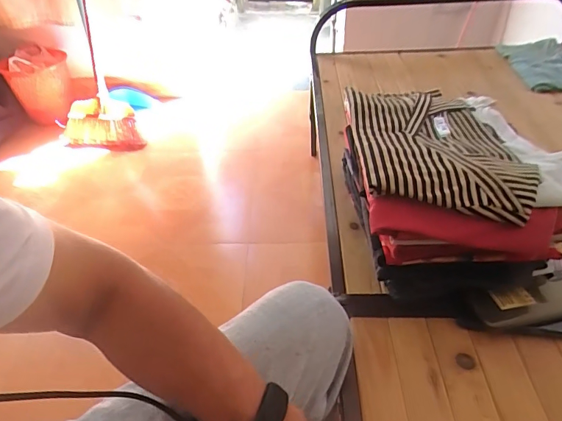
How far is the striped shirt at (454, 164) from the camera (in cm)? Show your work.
Opposite edges: (350, 131), (540, 174)
Physical size ~ 27.6 cm
Apparent size = sqrt((540 - 350)**2 + (174 - 131)**2) = 195 px
Focal length ~ 410 px
Distance = focal length * physical size / apparent size = 410 * 27.6 / 195 = 58.0 cm
